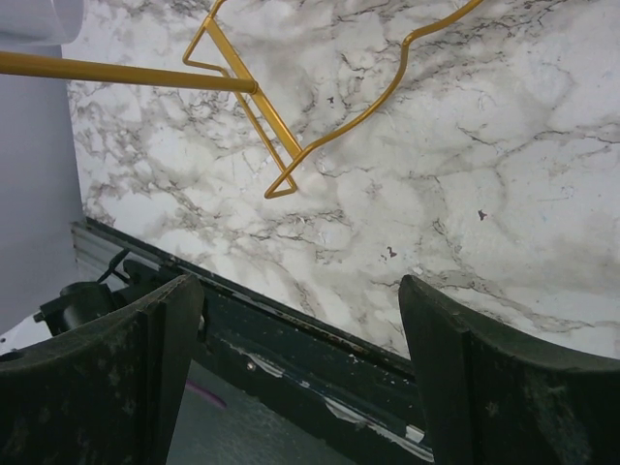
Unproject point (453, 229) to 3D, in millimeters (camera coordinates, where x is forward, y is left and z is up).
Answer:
(282, -105, 5)

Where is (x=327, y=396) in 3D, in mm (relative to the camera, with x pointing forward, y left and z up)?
(399, -16, -170)

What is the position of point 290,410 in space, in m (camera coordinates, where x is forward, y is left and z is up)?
(0.441, 0.027, -0.204)

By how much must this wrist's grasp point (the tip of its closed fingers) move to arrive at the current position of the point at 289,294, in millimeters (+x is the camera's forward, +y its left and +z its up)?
(254, 19, -44)

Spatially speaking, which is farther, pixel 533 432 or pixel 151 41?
pixel 151 41

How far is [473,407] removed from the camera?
80 millimetres

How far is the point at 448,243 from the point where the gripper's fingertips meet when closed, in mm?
176

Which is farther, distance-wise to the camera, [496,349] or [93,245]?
[93,245]

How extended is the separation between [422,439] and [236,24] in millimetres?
426

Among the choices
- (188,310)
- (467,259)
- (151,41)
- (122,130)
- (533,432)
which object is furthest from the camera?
(122,130)

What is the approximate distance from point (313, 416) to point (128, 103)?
46.1 cm

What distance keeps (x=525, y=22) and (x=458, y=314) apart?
0.22 m

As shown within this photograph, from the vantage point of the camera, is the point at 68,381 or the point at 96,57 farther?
the point at 96,57

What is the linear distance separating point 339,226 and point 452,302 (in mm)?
236

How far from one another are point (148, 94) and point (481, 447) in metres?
0.52

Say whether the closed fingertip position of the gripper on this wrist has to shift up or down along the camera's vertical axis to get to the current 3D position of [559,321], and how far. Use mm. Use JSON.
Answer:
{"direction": "down", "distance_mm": 38}

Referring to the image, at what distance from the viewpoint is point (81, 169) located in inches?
25.01

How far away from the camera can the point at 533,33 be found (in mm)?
226

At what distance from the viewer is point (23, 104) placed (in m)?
0.60

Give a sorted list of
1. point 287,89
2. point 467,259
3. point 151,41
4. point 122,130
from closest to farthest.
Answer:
point 467,259 → point 287,89 → point 151,41 → point 122,130

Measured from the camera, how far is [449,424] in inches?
3.70

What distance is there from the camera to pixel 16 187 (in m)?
0.62

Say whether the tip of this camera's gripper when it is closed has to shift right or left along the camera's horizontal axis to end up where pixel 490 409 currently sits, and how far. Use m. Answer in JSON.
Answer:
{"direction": "right", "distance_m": 0.040}

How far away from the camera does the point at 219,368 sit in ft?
1.68

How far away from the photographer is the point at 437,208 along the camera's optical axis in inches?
11.26

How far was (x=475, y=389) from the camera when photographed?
0.08 m
